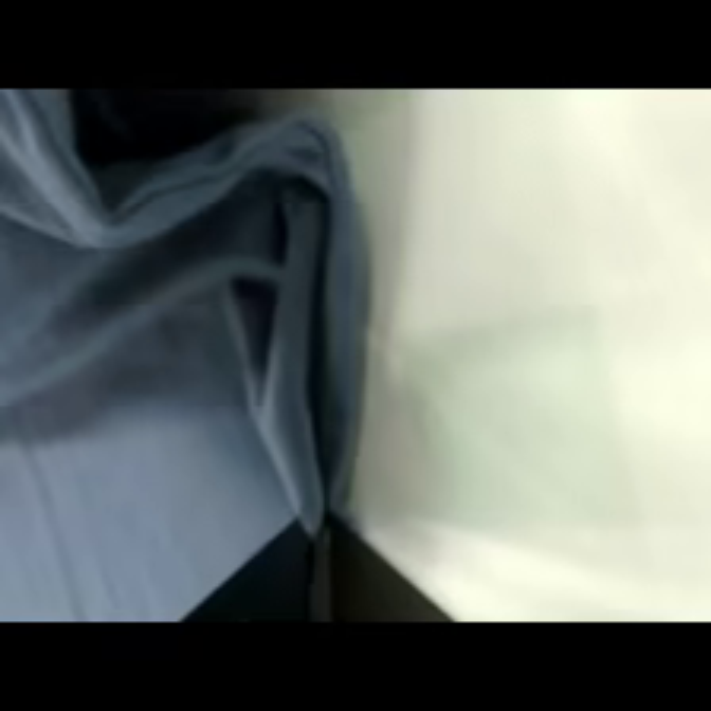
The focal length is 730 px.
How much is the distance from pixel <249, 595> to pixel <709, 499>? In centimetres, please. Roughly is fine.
8 cm
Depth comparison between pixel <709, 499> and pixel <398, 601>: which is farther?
Pixel <398, 601>
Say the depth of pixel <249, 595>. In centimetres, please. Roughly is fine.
14 cm
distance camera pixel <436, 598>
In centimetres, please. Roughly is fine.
15 cm
